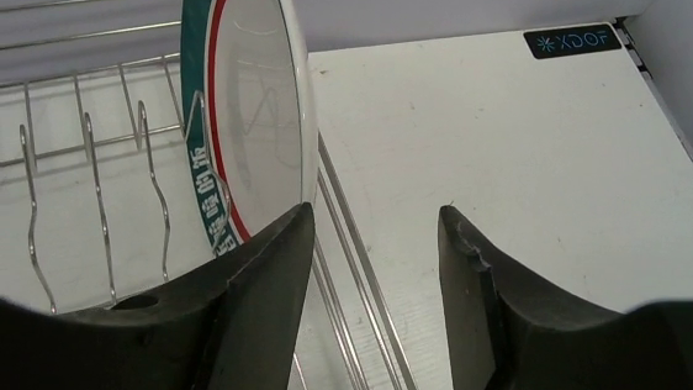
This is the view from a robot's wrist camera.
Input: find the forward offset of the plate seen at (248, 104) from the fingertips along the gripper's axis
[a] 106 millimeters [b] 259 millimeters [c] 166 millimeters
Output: a
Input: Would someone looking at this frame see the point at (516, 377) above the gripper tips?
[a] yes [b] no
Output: b
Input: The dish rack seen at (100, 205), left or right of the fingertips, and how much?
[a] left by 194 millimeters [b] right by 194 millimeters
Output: a
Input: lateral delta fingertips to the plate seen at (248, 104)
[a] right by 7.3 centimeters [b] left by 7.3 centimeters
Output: b
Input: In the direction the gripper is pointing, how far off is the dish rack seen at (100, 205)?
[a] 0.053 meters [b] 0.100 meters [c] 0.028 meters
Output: b
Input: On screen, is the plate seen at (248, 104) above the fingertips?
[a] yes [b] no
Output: a
